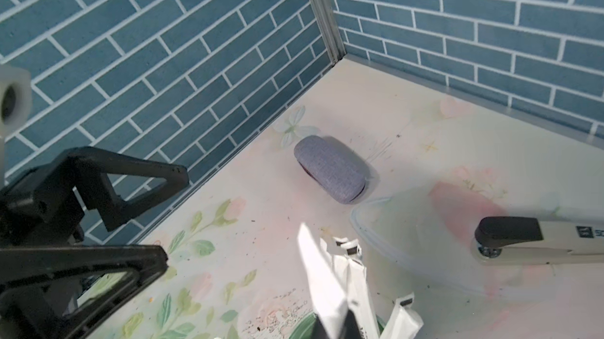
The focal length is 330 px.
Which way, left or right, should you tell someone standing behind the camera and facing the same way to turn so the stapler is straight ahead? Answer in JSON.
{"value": "right"}
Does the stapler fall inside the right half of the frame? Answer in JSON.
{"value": "yes"}
